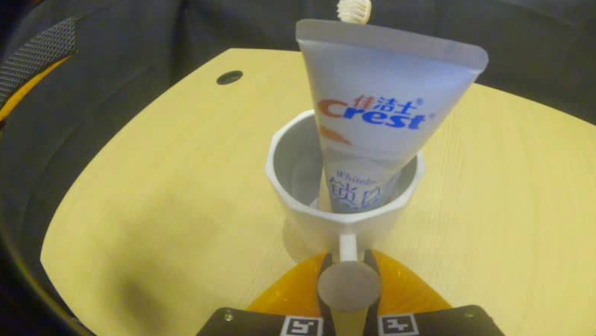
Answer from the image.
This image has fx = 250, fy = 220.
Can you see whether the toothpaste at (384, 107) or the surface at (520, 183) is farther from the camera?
the surface at (520, 183)
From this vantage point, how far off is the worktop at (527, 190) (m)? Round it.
~0.18 meters
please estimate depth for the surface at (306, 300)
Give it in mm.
~89 millimeters
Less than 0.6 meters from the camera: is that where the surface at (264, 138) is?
yes
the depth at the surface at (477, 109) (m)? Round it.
~0.28 meters
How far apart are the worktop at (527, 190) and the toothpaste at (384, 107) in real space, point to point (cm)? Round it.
~27 centimeters
